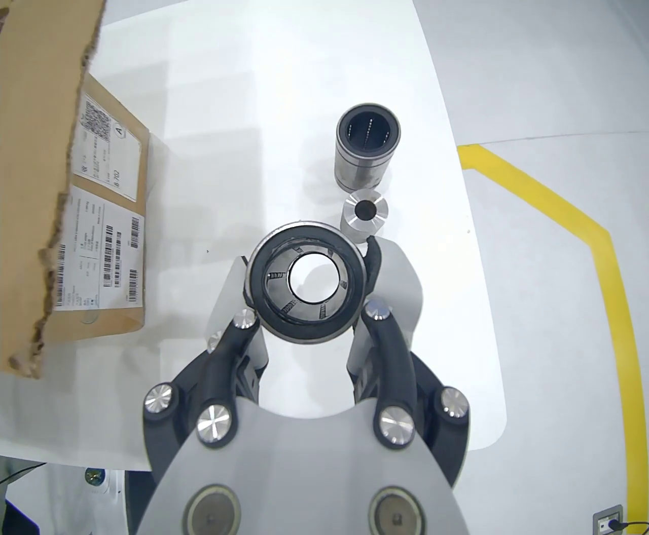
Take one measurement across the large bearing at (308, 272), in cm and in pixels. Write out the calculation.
Actual size ≈ 5.1 cm
Opposite edges: (287, 340), (325, 224)
Size in pixels = √((325 − 287)² + (340 − 224)²) = 122 px
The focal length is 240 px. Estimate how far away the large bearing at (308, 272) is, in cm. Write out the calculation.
Depth = focal length × actual size / size in pixels = 240 × 5.1 / 122 = 10.0 cm
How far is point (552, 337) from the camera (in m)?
0.741
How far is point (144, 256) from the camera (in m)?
0.264
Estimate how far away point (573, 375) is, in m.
0.714
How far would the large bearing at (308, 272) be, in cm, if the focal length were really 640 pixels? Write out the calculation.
Depth = focal length × actual size / size in pixels = 640 × 5.1 / 122 = 26.8 cm
